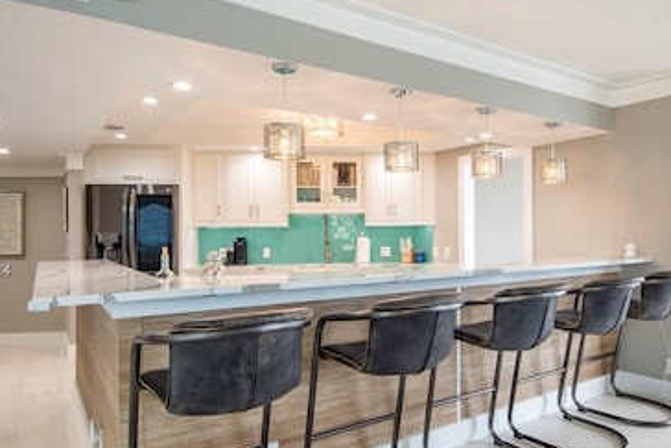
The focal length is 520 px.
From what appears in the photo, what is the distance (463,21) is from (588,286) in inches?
62.0

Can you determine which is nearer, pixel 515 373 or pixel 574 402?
pixel 515 373

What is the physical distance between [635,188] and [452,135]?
4.68 ft

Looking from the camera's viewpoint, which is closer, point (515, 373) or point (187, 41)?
point (187, 41)

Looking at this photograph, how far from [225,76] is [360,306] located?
135cm

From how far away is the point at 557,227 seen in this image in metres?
4.38

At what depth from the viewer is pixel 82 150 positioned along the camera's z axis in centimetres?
491

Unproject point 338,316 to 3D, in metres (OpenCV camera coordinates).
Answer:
(0.02, 0.36, 1.97)

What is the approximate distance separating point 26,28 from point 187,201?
318 centimetres

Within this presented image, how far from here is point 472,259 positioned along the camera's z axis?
5.53 metres

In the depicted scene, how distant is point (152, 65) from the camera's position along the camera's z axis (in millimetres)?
2564

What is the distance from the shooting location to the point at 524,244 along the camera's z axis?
15.4 ft

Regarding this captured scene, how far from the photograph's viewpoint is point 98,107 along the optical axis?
3.38 meters

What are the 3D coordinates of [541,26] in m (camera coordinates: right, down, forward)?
(1.14, -1.07, 2.90)

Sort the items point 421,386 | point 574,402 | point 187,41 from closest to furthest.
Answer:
1. point 187,41
2. point 421,386
3. point 574,402

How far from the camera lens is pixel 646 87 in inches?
147

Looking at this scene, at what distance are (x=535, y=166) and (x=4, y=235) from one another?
5.75 meters

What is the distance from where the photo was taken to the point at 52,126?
3.86m

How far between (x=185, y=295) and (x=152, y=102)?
5.76 ft

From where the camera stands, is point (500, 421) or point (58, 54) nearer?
point (58, 54)

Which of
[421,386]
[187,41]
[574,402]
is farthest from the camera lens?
[574,402]

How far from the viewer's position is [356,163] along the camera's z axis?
570 cm

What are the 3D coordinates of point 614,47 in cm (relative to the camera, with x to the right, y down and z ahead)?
(169, -105, 315)
